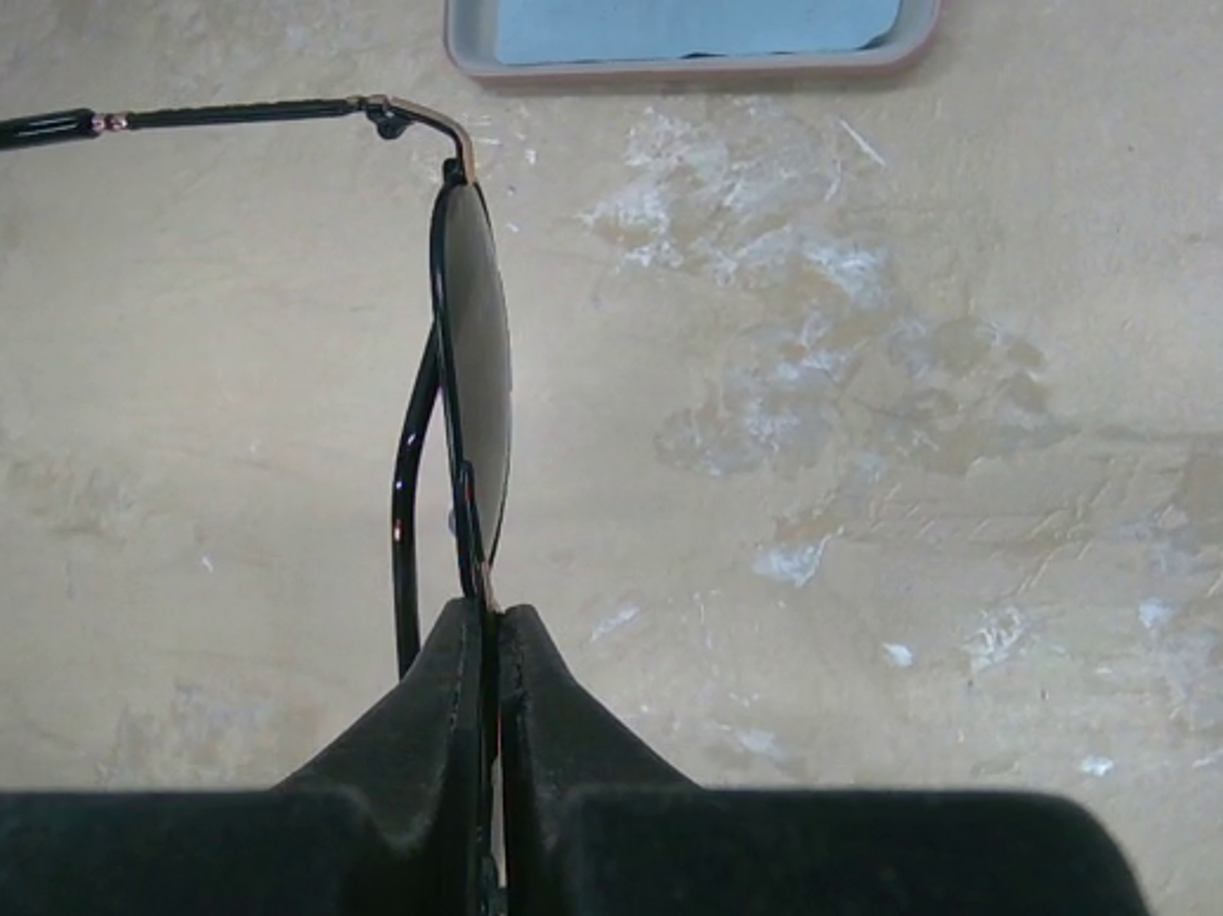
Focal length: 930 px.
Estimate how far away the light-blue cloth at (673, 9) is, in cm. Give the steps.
True size ≈ 13.4 cm
Endpoints: (499, 9), (898, 9)
Size in pixels = 898 - 499 = 399 px
Depth = focal length * true size / size in pixels = 930 * 13.4 / 399 = 31.2 cm
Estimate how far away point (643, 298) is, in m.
0.331
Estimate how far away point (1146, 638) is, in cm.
29.0
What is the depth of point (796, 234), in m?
0.308
